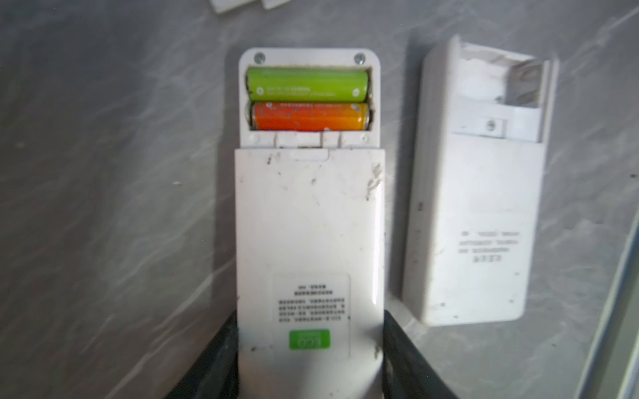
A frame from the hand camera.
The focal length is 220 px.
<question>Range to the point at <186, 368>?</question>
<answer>approx. 3.9 inches</answer>
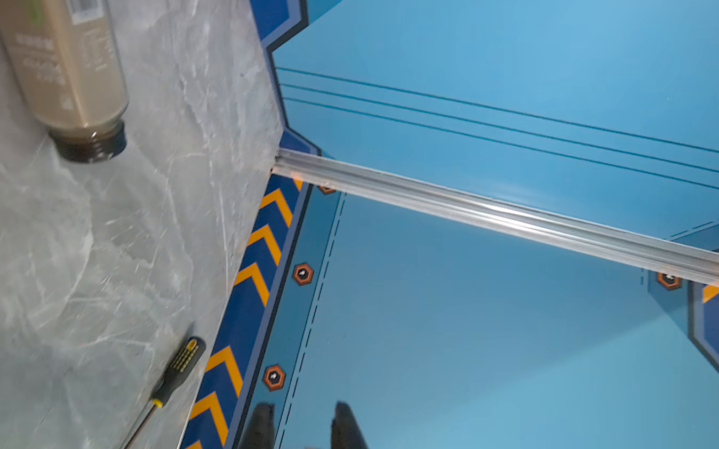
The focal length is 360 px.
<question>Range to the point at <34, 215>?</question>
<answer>approx. 8.0 inches</answer>
